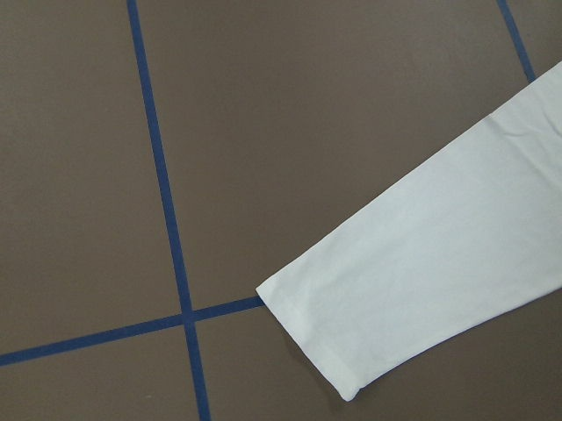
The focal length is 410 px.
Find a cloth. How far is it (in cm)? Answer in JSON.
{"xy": [457, 246], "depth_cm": 39.7}
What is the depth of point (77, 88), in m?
0.416
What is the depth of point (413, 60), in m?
0.435
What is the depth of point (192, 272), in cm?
38.3
